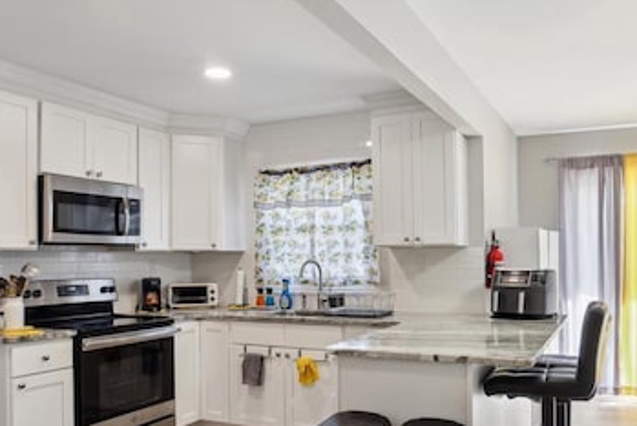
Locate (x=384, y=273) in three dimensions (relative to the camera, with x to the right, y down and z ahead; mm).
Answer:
(523, 478, 4494)

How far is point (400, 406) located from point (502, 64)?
2138 mm

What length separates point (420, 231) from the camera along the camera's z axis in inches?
159

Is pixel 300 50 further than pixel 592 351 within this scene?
Yes

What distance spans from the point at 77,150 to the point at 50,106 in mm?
311

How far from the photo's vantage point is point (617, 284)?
4725mm

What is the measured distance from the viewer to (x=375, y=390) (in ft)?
7.99

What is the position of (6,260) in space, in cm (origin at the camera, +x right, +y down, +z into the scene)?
(-194, 31, 380)

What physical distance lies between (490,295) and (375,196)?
1.10 meters

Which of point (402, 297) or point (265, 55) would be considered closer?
point (265, 55)

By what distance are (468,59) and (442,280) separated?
166cm

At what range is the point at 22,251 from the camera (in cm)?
388

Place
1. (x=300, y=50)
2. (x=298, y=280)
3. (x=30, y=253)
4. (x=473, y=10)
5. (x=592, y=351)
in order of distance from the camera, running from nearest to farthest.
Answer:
(x=592, y=351)
(x=473, y=10)
(x=300, y=50)
(x=30, y=253)
(x=298, y=280)

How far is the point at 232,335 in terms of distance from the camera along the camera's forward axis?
424 centimetres

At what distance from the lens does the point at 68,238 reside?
3.76 meters

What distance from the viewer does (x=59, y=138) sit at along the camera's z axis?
3.85 meters

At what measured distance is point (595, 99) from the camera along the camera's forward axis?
13.6 ft

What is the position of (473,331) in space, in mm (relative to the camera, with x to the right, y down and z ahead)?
(829, 633, 2990)

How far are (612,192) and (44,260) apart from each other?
444cm

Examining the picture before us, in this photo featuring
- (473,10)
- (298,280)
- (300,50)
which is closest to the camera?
(473,10)

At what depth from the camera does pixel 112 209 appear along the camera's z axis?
4.12 metres

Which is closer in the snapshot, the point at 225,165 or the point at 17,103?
the point at 17,103

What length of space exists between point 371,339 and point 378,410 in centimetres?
40
